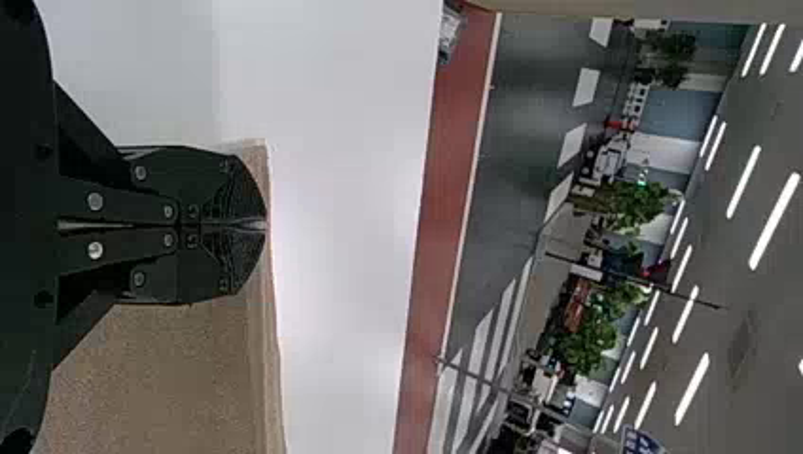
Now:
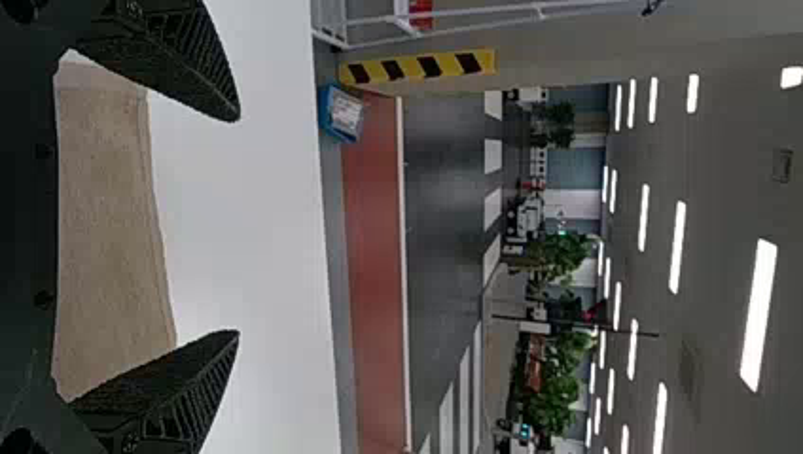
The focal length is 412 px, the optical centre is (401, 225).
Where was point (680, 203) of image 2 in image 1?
[794, 175]
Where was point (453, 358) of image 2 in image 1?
[499, 286]
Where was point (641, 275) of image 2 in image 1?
[718, 243]
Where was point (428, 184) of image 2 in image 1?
[510, 109]
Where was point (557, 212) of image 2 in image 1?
[642, 160]
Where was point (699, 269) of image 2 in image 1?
[791, 251]
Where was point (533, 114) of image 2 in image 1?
[644, 43]
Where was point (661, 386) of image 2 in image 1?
[705, 357]
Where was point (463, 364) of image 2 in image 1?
[506, 293]
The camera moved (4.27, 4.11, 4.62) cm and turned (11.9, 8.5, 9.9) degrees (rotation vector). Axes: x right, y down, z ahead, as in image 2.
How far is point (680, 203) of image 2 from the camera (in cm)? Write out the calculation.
Same point in image 1: (794, 175)
Lens distortion: small
Corrected for the turn = (794, 175) rotated by (-11.9, -8.5, -9.9) degrees = (681, 208)
Disparity in y = 208 - 203 = 5 px, too small to triangulate
Depth ≈ 540.9 cm
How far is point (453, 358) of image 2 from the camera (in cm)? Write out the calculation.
Same point in image 1: (499, 286)
Lens distortion: small
Corrected for the turn = (499, 286) rotated by (-11.9, -8.5, -9.9) degrees = (456, 361)
Disparity in x = 456 - 453 = 3 px, too small to triangulate
Depth ≈ 488.3 cm
